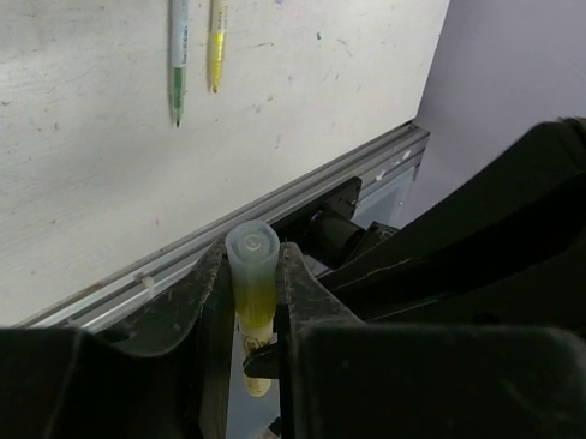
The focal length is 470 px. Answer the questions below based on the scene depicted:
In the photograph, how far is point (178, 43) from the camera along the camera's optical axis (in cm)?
29.7

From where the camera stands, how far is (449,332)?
0.114ft

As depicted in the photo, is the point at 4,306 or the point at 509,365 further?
the point at 4,306

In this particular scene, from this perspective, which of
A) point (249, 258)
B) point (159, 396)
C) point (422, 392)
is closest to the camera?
point (422, 392)

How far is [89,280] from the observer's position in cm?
34.6

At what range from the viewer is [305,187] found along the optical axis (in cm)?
53.7

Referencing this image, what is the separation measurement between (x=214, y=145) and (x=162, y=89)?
7.8cm

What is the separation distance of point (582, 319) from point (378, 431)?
11.1cm

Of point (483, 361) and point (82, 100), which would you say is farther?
point (82, 100)

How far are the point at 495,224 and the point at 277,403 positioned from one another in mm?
783

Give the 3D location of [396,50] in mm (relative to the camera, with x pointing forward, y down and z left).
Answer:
(547, -198, -122)

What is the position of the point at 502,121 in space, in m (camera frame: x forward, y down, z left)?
(0.671, -0.139, -0.297)

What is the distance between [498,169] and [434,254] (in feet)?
0.11

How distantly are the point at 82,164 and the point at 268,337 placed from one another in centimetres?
20.1

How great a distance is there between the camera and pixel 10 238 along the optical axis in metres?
0.28

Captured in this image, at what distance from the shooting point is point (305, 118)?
0.47 metres

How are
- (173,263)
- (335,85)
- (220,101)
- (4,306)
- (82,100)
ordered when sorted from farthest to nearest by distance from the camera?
(335,85) → (173,263) → (220,101) → (4,306) → (82,100)

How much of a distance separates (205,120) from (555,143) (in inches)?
10.69

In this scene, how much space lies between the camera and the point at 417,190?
32.07 inches

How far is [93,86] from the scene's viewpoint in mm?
271

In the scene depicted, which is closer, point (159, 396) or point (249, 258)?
point (159, 396)

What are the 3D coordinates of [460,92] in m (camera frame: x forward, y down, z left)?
(0.688, -0.185, -0.245)

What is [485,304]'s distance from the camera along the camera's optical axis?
0.14 meters
